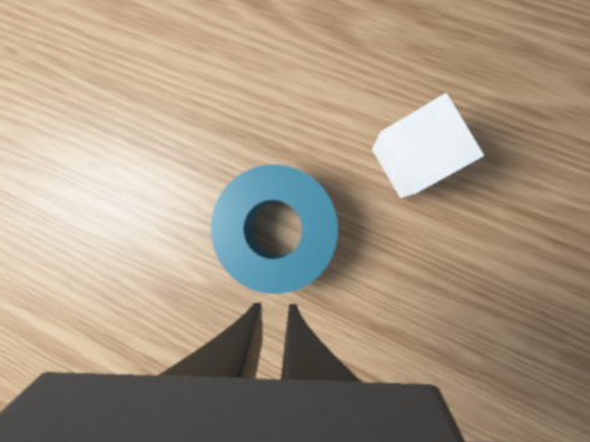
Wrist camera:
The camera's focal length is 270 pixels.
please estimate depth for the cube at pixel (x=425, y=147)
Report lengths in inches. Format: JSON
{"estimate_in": 4.8}
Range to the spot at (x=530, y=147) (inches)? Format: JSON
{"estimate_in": 5.7}
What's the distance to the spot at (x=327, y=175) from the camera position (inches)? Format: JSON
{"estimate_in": 6.3}
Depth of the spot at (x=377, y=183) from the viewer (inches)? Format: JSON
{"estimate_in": 6.2}
